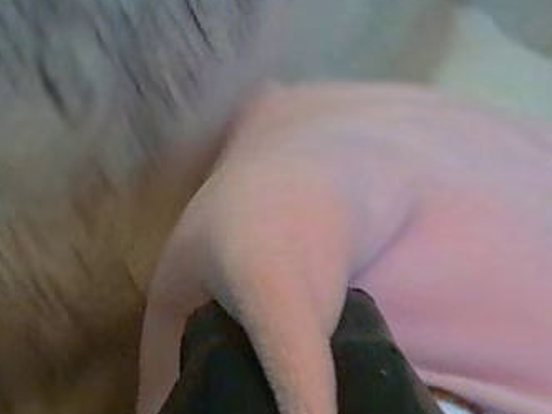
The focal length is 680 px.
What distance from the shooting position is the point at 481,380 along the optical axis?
0.349 feet

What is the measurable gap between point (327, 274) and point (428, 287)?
0.034m

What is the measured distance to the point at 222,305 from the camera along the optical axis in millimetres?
74

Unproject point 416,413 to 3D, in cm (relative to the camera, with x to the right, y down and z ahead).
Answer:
(1.3, 2.0, 6.4)

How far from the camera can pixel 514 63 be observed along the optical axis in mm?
892

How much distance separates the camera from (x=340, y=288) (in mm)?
79

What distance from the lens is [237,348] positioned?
0.226ft

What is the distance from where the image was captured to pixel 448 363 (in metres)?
0.104

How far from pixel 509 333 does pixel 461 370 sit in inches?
0.54

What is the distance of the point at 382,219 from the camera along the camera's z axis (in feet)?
0.347

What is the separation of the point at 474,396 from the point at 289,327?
0.047 m

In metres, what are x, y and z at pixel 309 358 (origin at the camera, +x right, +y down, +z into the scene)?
(0.003, 0.015, 0.068)

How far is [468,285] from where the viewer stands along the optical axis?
0.374ft

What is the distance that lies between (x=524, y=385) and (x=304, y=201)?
0.050 m

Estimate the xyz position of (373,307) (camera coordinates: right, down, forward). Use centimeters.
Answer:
(1.1, 1.1, 7.7)

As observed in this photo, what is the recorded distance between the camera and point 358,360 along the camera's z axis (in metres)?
0.068
